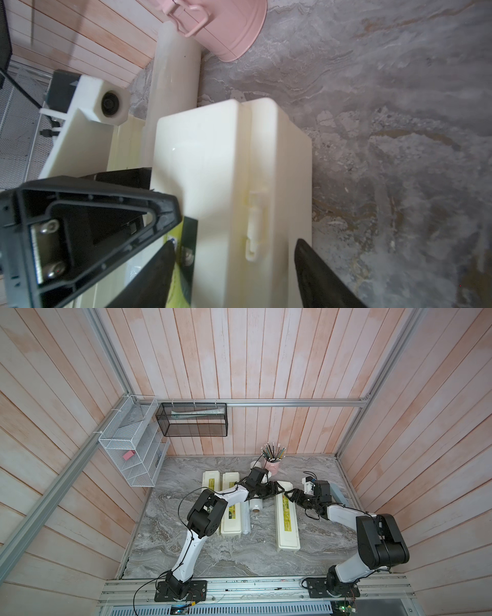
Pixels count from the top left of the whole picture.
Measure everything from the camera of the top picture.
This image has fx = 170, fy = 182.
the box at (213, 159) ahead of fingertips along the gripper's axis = 2 cm
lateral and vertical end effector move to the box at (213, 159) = left by 1 cm / up by 4 cm
